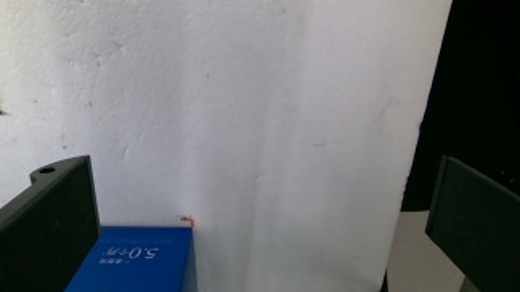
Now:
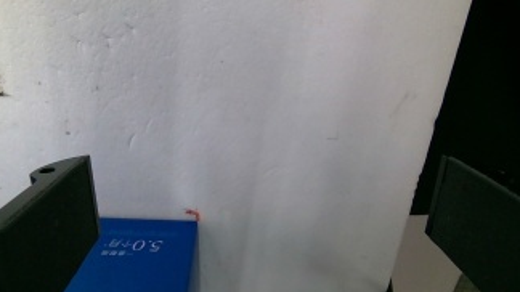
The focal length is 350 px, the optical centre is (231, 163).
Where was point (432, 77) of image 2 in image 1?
[415, 83]
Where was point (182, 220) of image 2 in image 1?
[177, 227]
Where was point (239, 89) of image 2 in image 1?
[226, 100]
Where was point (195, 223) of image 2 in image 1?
[190, 230]
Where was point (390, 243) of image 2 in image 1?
[382, 243]
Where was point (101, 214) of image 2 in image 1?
[101, 218]
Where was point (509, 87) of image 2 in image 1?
[498, 86]
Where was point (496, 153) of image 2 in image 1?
[489, 151]
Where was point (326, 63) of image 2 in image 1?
[309, 73]
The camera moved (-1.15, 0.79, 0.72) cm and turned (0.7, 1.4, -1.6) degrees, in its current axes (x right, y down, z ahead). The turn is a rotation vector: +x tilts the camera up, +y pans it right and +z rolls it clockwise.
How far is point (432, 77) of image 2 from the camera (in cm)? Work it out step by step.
In image 1: (415, 83)
Lens distortion: small
Without the rotation = (415, 83) rotated by (-0.7, -1.4, 1.6) degrees = (406, 93)
Disparity in x = 406 − 432 = -26 px
Pixels from centre = 406 − 231 = 175 px
Depth = (focal length × move right − pixels from centre × move ahead) / disparity = (350 × (-1.15) − 175 × 0.72) / (-26) = (-402.5 − 126) / (-26) = -528.5 / (-26) = 20.3 cm
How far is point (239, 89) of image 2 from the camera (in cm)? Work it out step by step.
In image 1: (226, 100)
Lens distortion: small
Without the rotation = (226, 100) rotated by (-0.7, -1.4, 1.6) degrees = (219, 104)
Disparity in x = 219 − 239 = -20 px
Pixels from centre = 219 − 231 = -12 px
Depth = (focal length × move right − pixels from centre × move ahead) / disparity = (350 × (-1.15) − (-12) × 0.72) / (-20) = (-402.5 − (-8.64)) / (-20) = -393.86 / (-20) = 19.7 cm
